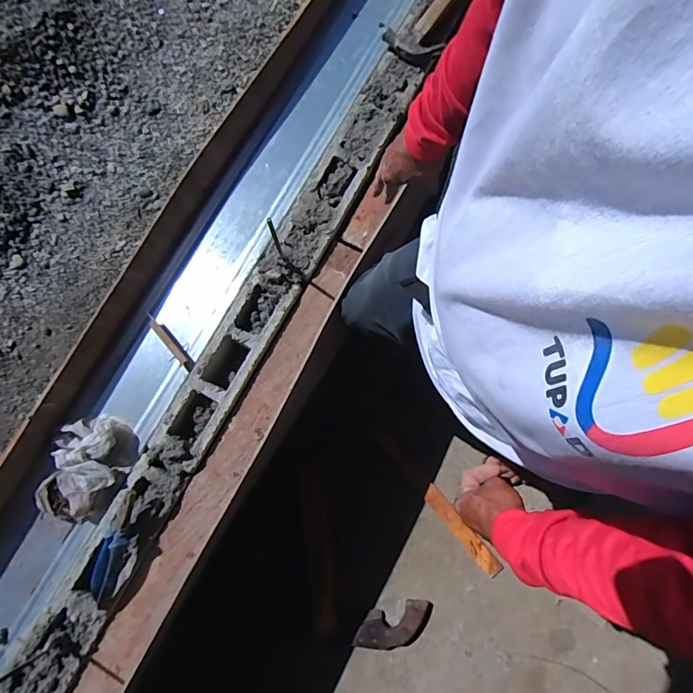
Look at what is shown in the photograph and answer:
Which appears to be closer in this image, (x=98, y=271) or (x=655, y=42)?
(x=655, y=42)

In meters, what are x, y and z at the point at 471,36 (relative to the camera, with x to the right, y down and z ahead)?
(0.114, -0.285, 0.397)

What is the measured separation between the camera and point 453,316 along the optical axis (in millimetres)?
336

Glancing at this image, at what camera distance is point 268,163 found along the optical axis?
866mm

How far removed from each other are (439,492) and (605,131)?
1.075 m

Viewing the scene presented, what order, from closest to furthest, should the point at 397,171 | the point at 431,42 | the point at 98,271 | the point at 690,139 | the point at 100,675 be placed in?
the point at 690,139, the point at 397,171, the point at 100,675, the point at 431,42, the point at 98,271

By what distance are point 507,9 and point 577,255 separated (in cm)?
13.6

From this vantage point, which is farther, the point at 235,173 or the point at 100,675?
the point at 235,173

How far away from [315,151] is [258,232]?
0.692ft

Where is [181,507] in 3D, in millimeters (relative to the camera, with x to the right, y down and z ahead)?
(-284, 277, 744)

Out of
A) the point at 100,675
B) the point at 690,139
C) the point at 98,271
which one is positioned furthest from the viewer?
the point at 98,271

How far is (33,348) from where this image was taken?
1.004 m

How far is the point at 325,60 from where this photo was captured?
0.921 metres

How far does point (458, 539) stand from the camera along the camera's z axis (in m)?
1.111

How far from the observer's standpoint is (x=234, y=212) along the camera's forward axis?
2.788ft

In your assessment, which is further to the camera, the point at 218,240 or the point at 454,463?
the point at 454,463

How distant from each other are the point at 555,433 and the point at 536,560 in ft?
0.745

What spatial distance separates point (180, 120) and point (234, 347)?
745 millimetres

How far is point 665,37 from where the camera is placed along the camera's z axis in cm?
14.4

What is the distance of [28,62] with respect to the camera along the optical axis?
1093mm

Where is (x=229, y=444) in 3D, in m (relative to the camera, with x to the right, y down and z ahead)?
(-0.208, 0.174, 0.771)

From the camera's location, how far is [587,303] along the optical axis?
0.643ft

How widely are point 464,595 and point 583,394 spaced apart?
3.525 ft
